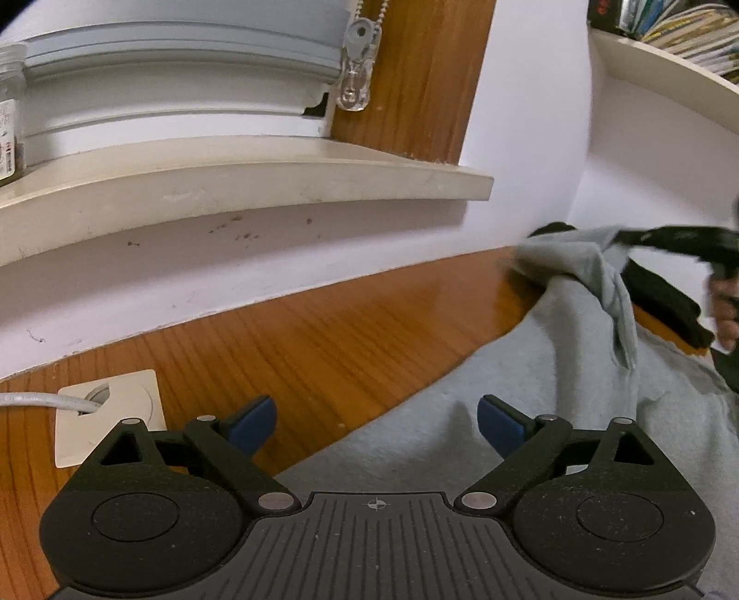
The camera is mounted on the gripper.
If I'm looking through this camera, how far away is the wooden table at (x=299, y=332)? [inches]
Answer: Maybe 9.3 inches.
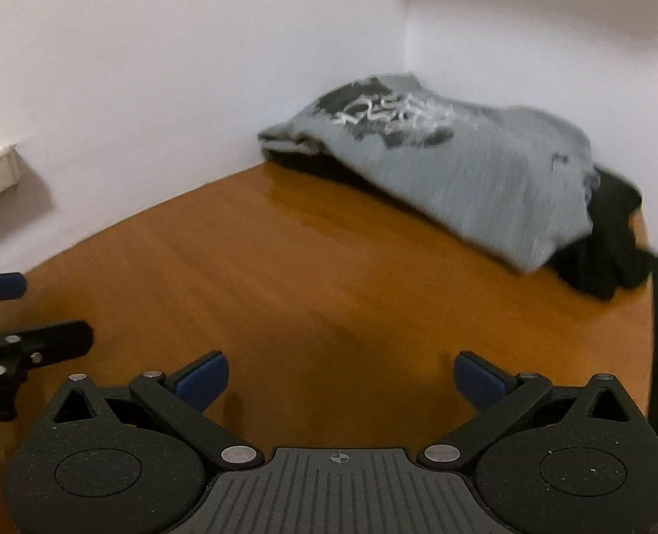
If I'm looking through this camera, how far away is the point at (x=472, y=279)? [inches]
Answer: Maybe 7.9 inches.
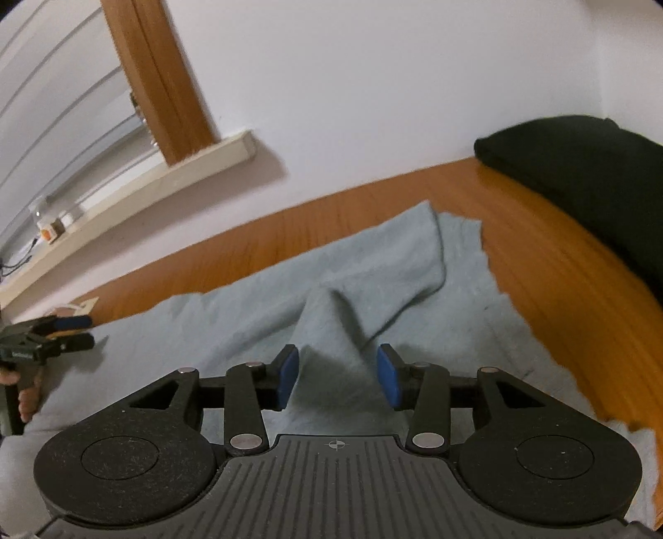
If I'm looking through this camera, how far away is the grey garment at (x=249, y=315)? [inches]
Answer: Maybe 9.3 inches.
